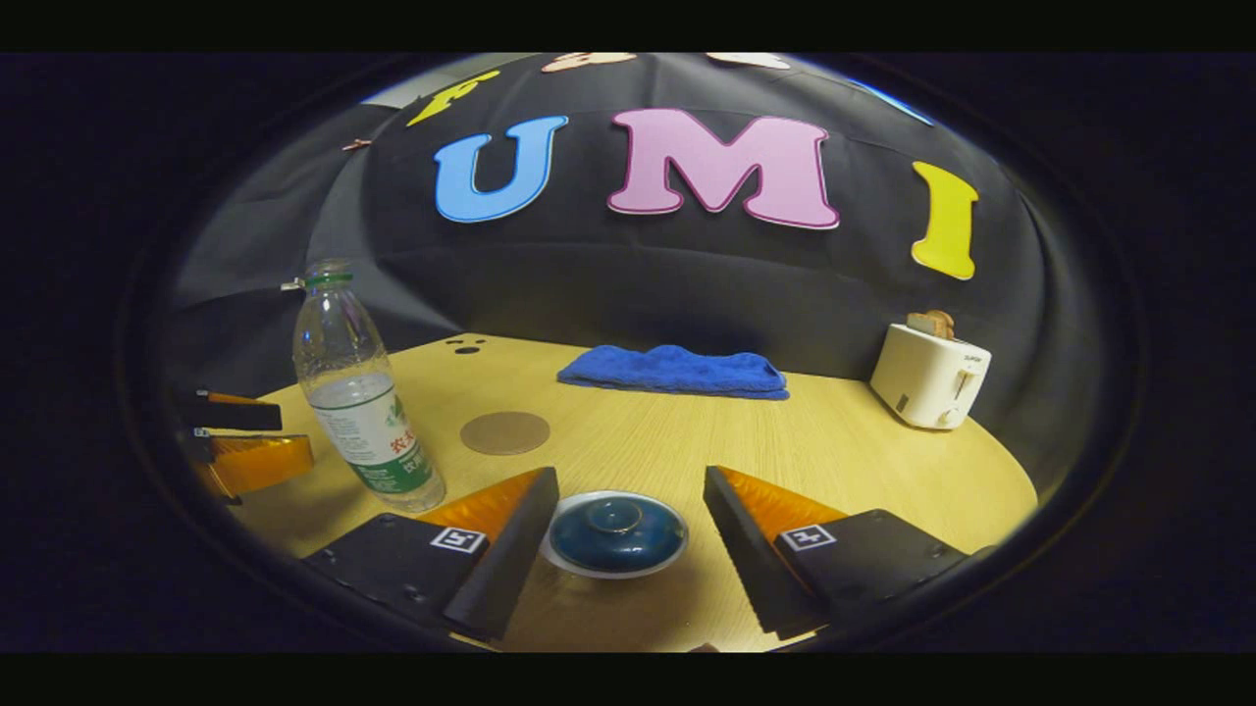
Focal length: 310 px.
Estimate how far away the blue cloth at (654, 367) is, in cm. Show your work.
Actual size ≈ 35.0 cm
Opposite edges: (570, 362), (784, 377)
Size in pixels = √((784 - 570)² + (377 - 362)²) = 215 px
Distance = focal length × actual size / size in pixels = 310 × 35.0 / 215 = 50.5 cm
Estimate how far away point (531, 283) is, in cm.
57.7
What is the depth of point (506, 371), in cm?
49.5
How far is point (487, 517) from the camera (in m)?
0.094
